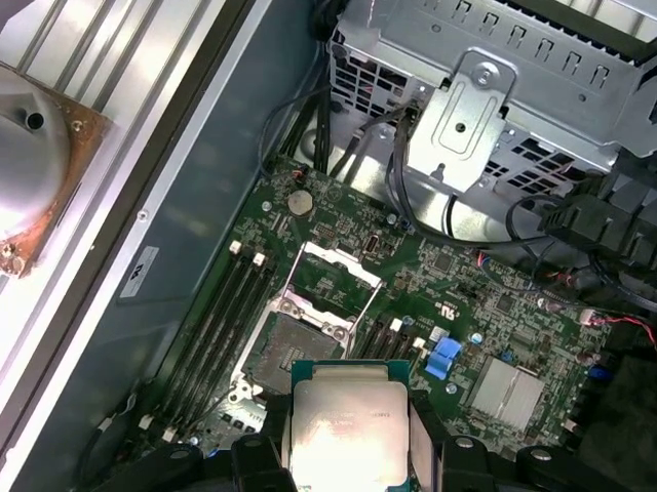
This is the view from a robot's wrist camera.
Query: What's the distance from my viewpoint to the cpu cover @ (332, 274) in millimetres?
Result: I'd estimate 323 mm.
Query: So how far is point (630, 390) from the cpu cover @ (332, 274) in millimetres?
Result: They're about 224 mm apart.
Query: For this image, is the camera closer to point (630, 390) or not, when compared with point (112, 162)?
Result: Yes.
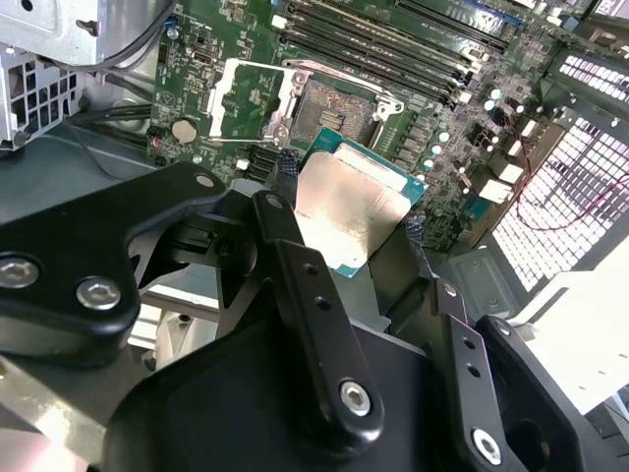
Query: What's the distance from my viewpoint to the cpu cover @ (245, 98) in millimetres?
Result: I'd estimate 314 mm.
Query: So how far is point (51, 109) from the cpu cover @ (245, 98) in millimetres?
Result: They're about 145 mm apart.
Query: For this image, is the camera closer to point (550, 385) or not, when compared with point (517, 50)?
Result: Yes.
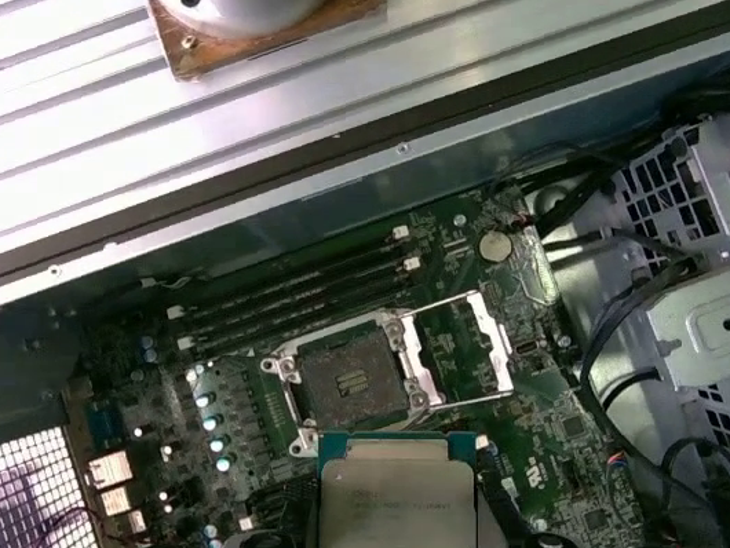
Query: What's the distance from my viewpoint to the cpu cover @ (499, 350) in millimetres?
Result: I'd estimate 297 mm.
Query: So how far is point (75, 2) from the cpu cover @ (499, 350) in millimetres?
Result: They're about 377 mm apart.
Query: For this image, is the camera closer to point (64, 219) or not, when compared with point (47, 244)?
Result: No.
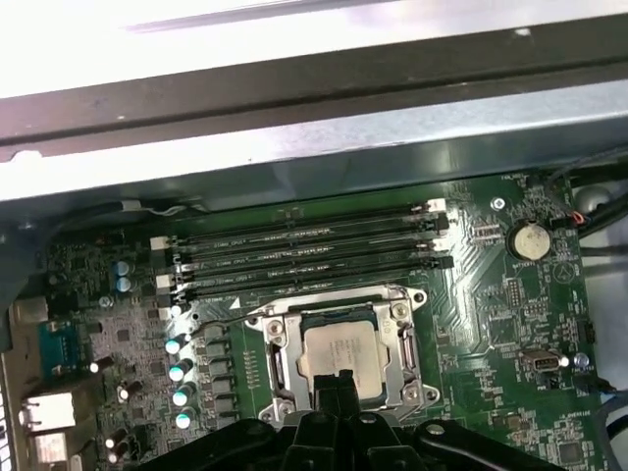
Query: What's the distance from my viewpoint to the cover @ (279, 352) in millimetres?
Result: I'd estimate 214 mm.
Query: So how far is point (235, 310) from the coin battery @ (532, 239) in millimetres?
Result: They're about 170 mm apart.
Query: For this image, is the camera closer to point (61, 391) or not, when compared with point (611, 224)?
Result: Yes.
